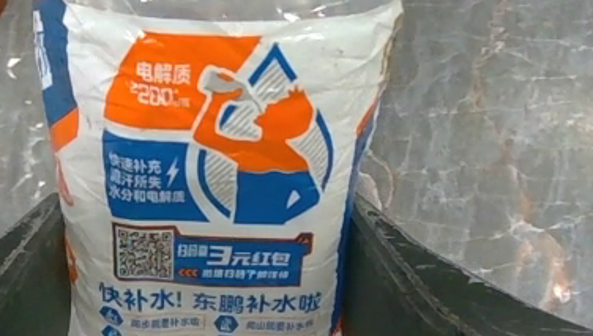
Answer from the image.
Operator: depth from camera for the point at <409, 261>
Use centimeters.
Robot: 11cm.
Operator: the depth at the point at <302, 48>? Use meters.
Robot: 0.10m.
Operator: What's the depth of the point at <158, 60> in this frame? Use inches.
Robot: 4in.
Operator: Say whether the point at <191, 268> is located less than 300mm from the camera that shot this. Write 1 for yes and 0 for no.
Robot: 1
